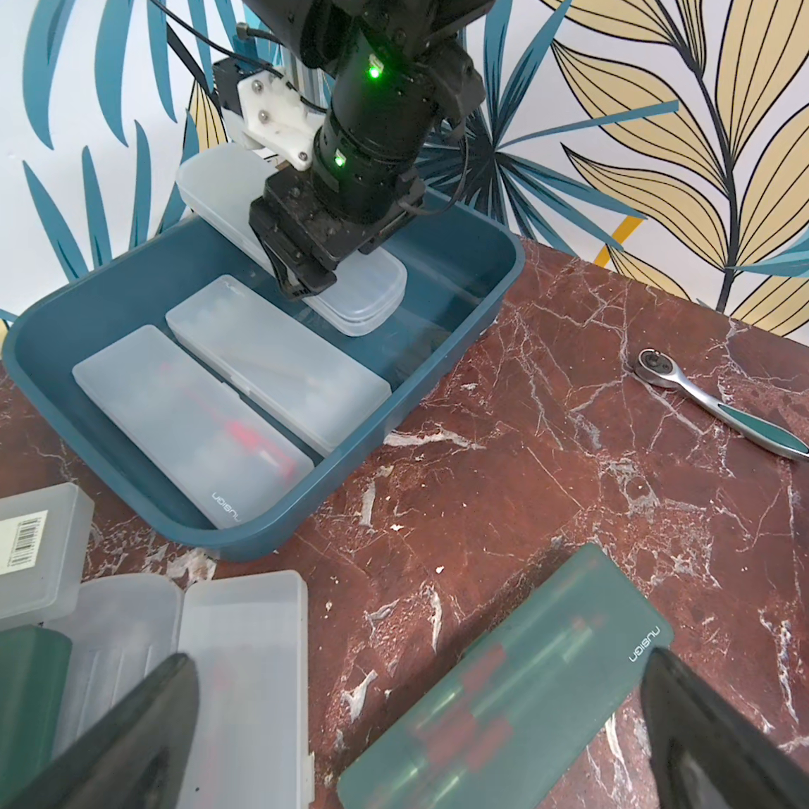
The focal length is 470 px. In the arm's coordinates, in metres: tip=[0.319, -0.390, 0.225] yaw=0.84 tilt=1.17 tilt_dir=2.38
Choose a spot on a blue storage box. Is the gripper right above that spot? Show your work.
Blue storage box: pixel (247, 541)
Where the gripper would land: (391, 761)
Error right in the picture ≈ -0.083 m
Error up in the picture ≈ 0.091 m
Picture right, in the arm's axes = (cos(yaw), sin(yaw)) = (cos(0.84), sin(0.84)) = (0.667, 0.745)
Picture up, in the arm's axes = (-sin(yaw), cos(yaw)) = (-0.745, 0.667)
Move = error right × picture right + error up × picture up = -0.083 × (0.667, 0.745) + 0.091 × (-0.745, 0.667) = (-0.123, -0.001) m
Target = tip + move = (0.319, -0.390) + (-0.123, -0.001) = (0.196, -0.391) m
Distance to move = √((-0.123)² + (-0.001)²) = 0.123 m
Lined up (within 0.02 m)? 0.123 ≥ 0.02, so no
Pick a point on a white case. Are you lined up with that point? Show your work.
White case: pixel (247, 675)
Where the gripper would land: (391, 761)
Error right in the picture ≈ -0.080 m
Error up in the picture ≈ 0.037 m
Picture right, in the arm's axes = (cos(yaw), sin(yaw)) = (cos(0.84), sin(0.84)) = (0.667, 0.745)
Picture up, in the arm's axes = (-sin(yaw), cos(yaw)) = (-0.745, 0.667)
Move = error right × picture right + error up × picture up = -0.080 × (0.667, 0.745) + 0.037 × (-0.745, 0.667) = (-0.081, -0.035) m
Target = tip + move = (0.319, -0.390) + (-0.081, -0.035) = (0.238, -0.425) m
Distance to move = √((-0.081)² + (-0.035)²) = 0.088 m
Lined up (within 0.02 m)? 0.088 ≥ 0.02, so no
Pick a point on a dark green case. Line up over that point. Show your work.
Dark green case: pixel (511, 689)
Where the gripper would land: (391, 761)
Error right in the picture ≈ 0.065 m
Error up in the picture ≈ 0.030 m
Picture right, in the arm's axes = (cos(yaw), sin(yaw)) = (cos(0.84), sin(0.84)) = (0.667, 0.745)
Picture up, in the arm's axes = (-sin(yaw), cos(yaw)) = (-0.745, 0.667)
Move = error right × picture right + error up × picture up = 0.065 × (0.667, 0.745) + 0.030 × (-0.745, 0.667) = (0.021, 0.068) m
Target = tip + move = (0.319, -0.390) + (0.021, 0.068) = (0.340, -0.322) m
Distance to move = √(0.021² + 0.068²) = 0.071 m
Lined up before the move (within 0.02 m)? 0.071 ≥ 0.02, so no
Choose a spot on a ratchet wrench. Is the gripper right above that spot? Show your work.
Ratchet wrench: pixel (723, 411)
Where the gripper would land: (391, 761)
Error right in the picture ≈ 0.279 m
Error up in the picture ≈ 0.231 m
Picture right, in the arm's axes = (cos(yaw), sin(yaw)) = (cos(0.84), sin(0.84)) = (0.667, 0.745)
Picture up, in the arm's axes = (-sin(yaw), cos(yaw)) = (-0.745, 0.667)
Move = error right × picture right + error up × picture up = 0.279 × (0.667, 0.745) + 0.231 × (-0.745, 0.667) = (0.014, 0.362) m
Target = tip + move = (0.319, -0.390) + (0.014, 0.362) = (0.333, -0.028) m
Distance to move = √(0.014² + 0.362²) = 0.362 m
Lined up (within 0.02 m)? 0.362 ≥ 0.02, so no
